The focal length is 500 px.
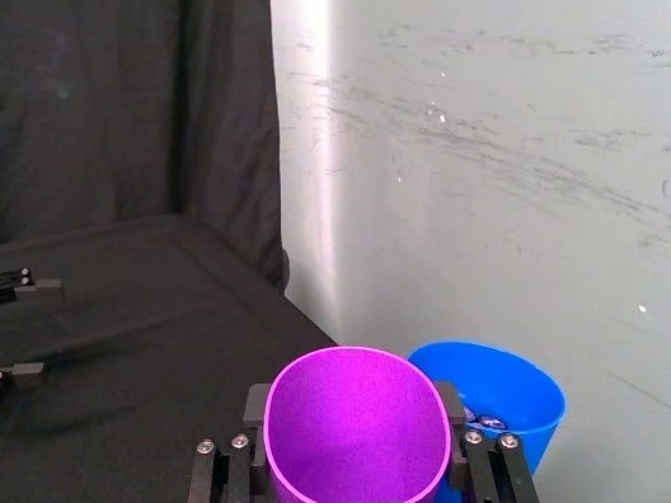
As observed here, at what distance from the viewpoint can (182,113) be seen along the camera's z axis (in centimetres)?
83.1

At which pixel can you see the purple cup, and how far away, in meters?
(351, 436), 0.170 meters

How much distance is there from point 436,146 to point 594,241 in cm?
26.7

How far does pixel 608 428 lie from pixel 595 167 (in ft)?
1.001

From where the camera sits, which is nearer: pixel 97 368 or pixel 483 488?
pixel 483 488

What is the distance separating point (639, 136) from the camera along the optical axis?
492mm

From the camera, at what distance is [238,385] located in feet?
1.540

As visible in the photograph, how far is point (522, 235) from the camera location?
63.9 cm

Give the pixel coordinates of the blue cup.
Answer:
(497, 400)

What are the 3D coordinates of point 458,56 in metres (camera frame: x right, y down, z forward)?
(0.163, -0.260, 0.664)

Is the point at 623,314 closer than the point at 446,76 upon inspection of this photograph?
Yes

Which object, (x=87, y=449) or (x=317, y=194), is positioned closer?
(x=87, y=449)

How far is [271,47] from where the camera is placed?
82.6 cm

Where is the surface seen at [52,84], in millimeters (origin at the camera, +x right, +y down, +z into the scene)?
(-409, -242, 698)

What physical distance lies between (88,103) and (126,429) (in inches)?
20.71

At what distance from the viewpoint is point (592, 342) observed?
587 millimetres

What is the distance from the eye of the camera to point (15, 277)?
0.384m

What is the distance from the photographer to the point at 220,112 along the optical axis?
2.815 feet

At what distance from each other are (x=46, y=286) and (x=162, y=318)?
0.633 ft
